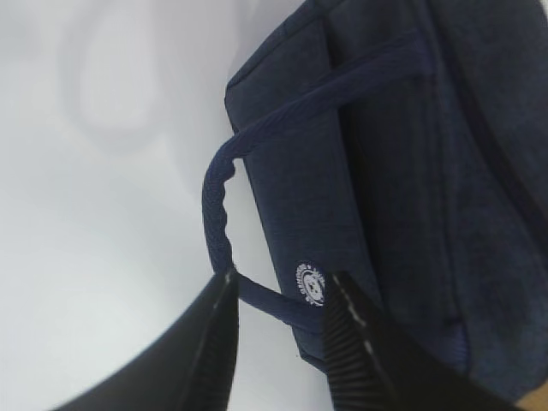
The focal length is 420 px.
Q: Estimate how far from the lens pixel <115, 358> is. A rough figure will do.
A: approx. 329 mm
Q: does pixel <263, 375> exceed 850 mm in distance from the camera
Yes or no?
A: no
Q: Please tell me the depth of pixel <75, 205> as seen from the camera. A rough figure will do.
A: approx. 317 mm
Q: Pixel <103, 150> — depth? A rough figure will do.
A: approx. 320 mm
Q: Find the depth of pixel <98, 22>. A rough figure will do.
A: approx. 314 mm
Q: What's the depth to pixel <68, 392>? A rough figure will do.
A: approx. 323 mm
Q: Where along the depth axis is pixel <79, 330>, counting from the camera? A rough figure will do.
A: approx. 322 mm
